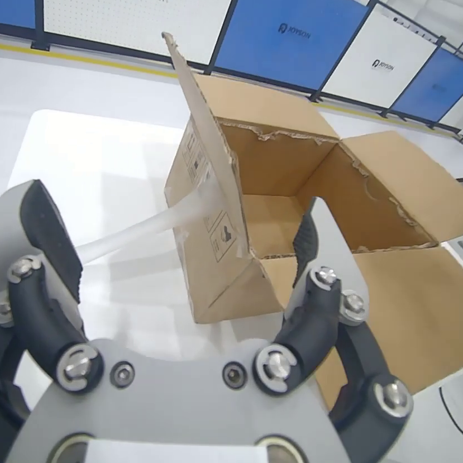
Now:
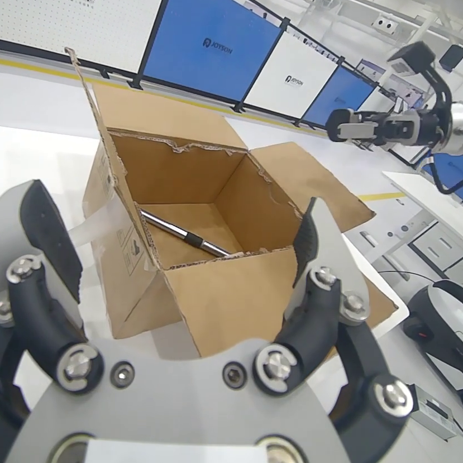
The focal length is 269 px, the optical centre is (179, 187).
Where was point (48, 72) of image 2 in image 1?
[125, 68]
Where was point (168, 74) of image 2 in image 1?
[240, 64]
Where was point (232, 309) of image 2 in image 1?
hidden
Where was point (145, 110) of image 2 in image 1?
[230, 96]
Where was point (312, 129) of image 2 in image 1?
[403, 121]
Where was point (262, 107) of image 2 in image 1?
[343, 96]
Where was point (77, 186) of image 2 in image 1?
[160, 173]
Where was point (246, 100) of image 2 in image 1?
[324, 88]
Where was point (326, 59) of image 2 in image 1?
[422, 39]
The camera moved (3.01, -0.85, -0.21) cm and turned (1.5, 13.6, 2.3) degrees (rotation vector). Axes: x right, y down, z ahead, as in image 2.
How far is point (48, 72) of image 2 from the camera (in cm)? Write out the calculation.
Match in image 1: (125, 68)
Lens distortion: small
Without the rotation = (125, 68) rotated by (-1.5, -13.6, -2.3) degrees = (50, 71)
Shift in x = 50 - 48 = 2 px, too small to triangulate
Estimated depth ≈ 214.6 cm
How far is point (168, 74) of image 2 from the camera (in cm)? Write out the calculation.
Match in image 1: (240, 64)
Lens distortion: small
Without the rotation = (240, 64) rotated by (-1.5, -13.6, -2.3) degrees = (170, 74)
Shift in x = 170 - 168 = 2 px, too small to triangulate
Estimated depth ≈ 270.8 cm
